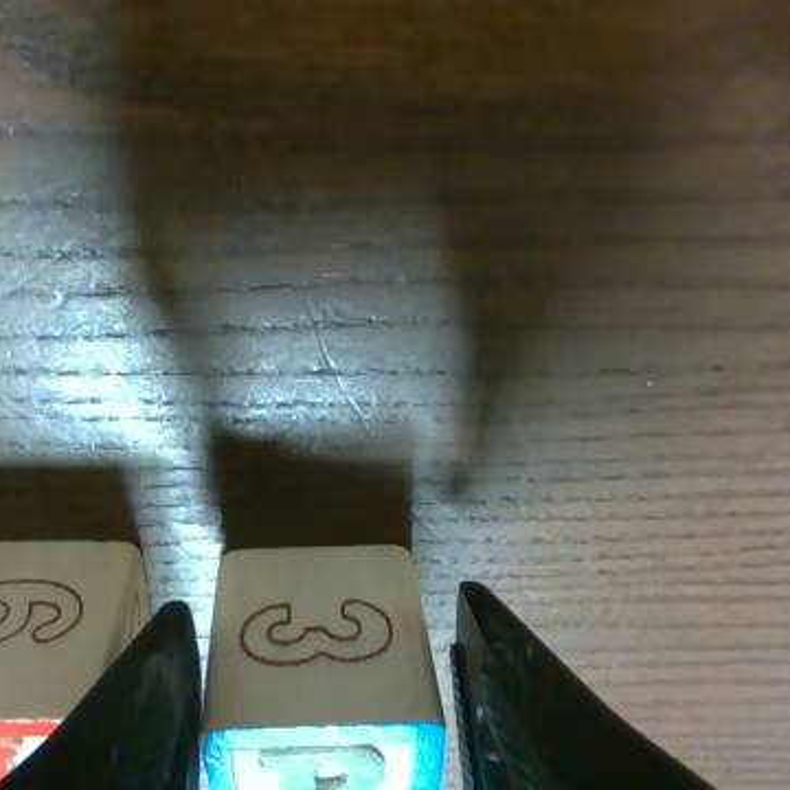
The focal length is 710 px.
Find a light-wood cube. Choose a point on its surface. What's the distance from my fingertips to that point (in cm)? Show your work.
Where the fingertips would meet: at (305, 653), depth ≈ 9.5 cm
Light-wood cube: at (321, 670), depth ≈ 8.7 cm
Ahead = object depth − fingertip depth = 8.7 − 9.5 = -0.8 cm
Right of the fingertips ≈ 0.2 cm
Down from the fingertips ≈ -0.1 cm
Distance = √(ahead² + right² + down²) = √((-0.8)² + 0.2² + (-0.1)²) = 0.8 cm
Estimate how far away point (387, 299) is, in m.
0.09
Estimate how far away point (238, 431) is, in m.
0.10
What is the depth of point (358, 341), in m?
0.09
